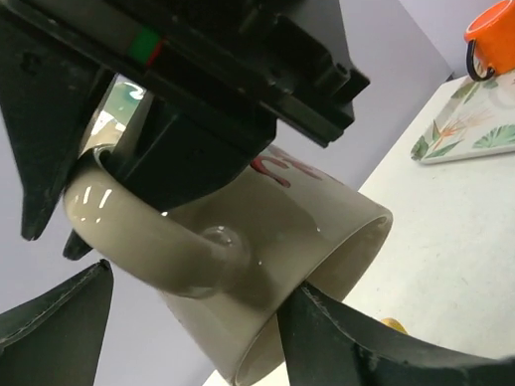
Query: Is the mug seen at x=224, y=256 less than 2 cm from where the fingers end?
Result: no
